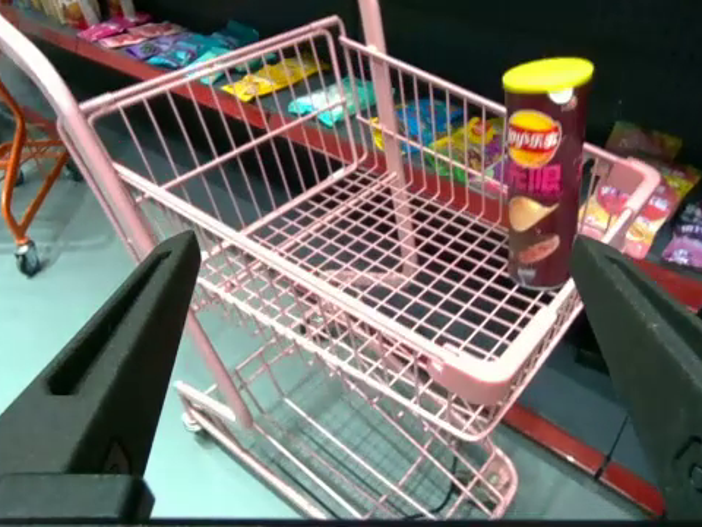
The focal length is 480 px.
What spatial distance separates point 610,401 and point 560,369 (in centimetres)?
10.6

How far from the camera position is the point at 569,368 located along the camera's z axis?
0.982 metres

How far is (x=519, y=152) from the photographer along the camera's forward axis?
0.407 m

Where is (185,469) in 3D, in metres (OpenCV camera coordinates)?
(-0.328, 0.410, 0.936)

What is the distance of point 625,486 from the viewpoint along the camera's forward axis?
2.751ft

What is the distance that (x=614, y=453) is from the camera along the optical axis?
2.809 ft

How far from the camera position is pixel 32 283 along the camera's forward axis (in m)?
1.403

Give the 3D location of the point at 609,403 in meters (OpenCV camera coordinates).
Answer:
(0.512, 0.276, 0.923)

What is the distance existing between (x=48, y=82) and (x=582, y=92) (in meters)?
0.425

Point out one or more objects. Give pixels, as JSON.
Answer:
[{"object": "pink cart", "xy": [214, 65]}]

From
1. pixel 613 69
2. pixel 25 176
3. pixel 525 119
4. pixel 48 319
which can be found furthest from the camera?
pixel 25 176

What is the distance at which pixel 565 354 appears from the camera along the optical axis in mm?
996

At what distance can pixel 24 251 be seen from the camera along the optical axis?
1.393 metres

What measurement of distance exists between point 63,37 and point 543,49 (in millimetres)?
1384

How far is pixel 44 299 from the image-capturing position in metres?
1.358

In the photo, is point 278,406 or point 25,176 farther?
point 25,176

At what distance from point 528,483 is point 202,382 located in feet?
2.373

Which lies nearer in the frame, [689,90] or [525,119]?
[525,119]
